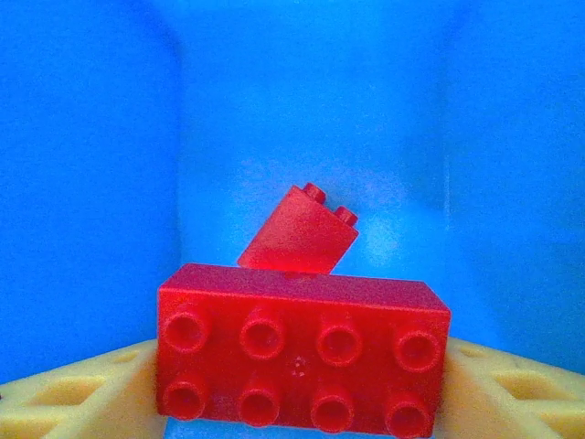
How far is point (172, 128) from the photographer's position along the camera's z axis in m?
0.17

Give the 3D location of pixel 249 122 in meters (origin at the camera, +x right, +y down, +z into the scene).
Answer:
(-0.021, -0.048, 0.173)

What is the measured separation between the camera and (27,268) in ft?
0.29

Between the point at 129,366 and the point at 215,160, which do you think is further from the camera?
the point at 215,160

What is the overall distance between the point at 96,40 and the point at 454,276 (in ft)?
0.53

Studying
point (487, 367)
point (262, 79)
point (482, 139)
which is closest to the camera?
point (487, 367)

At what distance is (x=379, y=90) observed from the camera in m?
0.17

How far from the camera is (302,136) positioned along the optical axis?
171 mm

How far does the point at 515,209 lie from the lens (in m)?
0.10

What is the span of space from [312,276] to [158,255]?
90 millimetres

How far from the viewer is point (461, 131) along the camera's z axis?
143mm

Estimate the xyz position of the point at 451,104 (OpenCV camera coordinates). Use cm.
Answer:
(6.8, -5.0, 15.4)

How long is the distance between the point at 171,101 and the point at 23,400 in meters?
0.14

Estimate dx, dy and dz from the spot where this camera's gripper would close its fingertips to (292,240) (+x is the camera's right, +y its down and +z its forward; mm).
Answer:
(-2, -28, 45)

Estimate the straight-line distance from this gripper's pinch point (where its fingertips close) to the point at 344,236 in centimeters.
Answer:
5.6

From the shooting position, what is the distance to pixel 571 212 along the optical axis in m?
0.08

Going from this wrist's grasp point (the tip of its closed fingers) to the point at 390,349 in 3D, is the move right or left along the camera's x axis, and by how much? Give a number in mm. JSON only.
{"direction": "right", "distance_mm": 20}

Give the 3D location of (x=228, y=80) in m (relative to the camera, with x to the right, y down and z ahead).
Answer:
(-0.032, -0.068, 0.175)

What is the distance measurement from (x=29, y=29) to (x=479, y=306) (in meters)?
0.16

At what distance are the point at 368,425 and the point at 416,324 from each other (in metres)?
0.03

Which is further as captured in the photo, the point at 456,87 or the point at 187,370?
the point at 456,87

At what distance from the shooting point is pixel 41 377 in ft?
0.23

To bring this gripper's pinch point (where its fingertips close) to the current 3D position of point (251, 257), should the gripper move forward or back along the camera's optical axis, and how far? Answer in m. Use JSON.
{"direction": "forward", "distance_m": 0.048}

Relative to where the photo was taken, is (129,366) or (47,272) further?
(47,272)

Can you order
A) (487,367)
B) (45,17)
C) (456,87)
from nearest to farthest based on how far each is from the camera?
(487,367), (45,17), (456,87)

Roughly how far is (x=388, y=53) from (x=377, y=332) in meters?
0.14

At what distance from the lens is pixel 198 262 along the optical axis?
17.4 centimetres
